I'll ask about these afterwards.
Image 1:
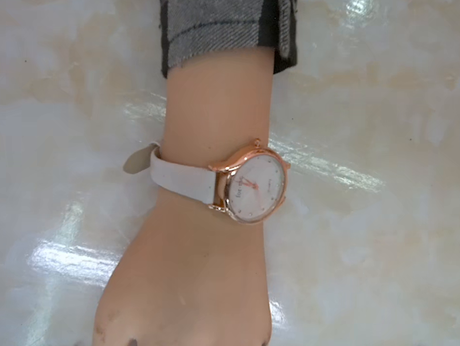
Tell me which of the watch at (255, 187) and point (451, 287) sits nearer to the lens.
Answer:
The watch at (255, 187).
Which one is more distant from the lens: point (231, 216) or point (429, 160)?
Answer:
Point (429, 160).
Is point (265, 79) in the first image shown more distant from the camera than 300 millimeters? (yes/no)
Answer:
No.
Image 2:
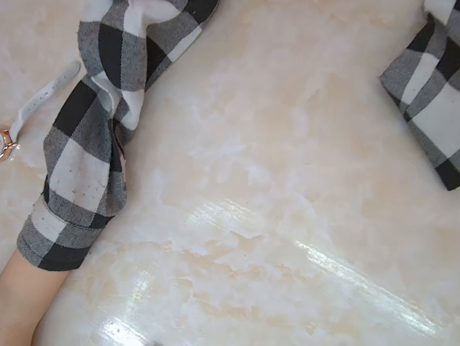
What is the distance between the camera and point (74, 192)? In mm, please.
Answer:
246 millimeters.
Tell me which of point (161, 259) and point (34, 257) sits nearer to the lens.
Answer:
Point (34, 257).
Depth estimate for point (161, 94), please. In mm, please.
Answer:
309 millimeters.
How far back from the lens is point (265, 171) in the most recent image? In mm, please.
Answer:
288 millimeters.
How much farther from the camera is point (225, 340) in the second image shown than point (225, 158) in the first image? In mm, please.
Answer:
147 millimeters.
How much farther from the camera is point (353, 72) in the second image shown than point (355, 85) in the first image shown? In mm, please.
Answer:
110 millimeters.
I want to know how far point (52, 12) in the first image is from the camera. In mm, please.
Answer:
158 millimeters.
